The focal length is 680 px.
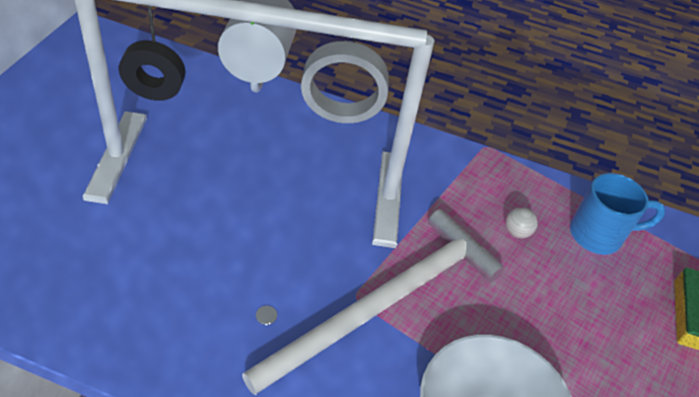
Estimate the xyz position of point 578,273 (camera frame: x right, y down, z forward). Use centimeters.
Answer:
(29.1, 9.5, 86.4)

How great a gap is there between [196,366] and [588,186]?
593 mm

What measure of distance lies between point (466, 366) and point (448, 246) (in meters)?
0.157

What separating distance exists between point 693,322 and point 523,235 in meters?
0.219

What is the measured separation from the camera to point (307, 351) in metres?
0.726

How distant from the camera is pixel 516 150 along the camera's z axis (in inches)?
91.40

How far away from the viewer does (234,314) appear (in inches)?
30.36

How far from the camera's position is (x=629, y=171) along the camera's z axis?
2.316 meters

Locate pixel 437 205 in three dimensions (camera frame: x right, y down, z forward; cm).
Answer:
(11.8, 1.0, 91.3)

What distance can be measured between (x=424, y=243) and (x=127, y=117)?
1.451 ft

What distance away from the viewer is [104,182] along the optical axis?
86.2cm

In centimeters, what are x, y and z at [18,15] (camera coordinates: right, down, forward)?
(-47.5, -26.2, 98.2)

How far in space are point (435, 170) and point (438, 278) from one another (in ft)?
0.608

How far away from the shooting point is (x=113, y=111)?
2.755 ft

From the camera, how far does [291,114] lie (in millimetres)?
1001

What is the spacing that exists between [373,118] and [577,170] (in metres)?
1.471

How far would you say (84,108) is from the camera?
962 mm

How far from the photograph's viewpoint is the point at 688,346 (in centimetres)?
80.6
